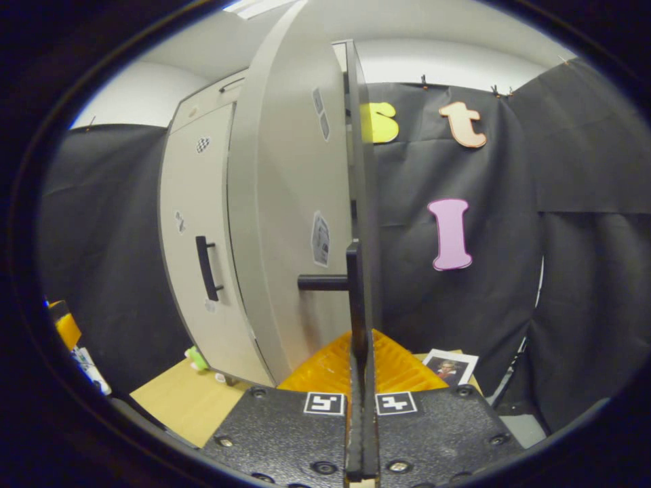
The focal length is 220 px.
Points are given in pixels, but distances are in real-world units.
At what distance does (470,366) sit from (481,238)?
0.214 metres

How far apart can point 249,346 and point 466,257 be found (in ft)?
1.018

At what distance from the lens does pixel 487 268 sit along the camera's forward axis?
0.274 metres

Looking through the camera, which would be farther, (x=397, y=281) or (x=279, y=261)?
(x=397, y=281)

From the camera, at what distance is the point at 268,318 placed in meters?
0.127

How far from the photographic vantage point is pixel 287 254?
13.3 cm

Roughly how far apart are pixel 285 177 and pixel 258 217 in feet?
0.109

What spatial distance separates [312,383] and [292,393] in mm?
18

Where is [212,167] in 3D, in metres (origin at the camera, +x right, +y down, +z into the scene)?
(-0.082, -0.061, 0.132)

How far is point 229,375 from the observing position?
7.21 inches

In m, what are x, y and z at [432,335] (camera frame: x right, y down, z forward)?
(0.179, 0.179, 0.309)

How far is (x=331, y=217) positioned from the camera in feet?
0.513

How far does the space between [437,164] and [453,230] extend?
11.5 cm

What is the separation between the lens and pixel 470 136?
24.9cm

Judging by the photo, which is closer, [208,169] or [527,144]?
[208,169]

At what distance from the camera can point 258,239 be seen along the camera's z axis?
0.387 ft

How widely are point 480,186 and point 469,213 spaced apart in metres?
0.054

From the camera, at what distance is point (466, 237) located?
275mm

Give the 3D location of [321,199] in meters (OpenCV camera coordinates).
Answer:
(-0.003, -0.035, 0.150)

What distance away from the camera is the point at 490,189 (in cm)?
25.5

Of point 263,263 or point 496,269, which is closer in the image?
point 263,263
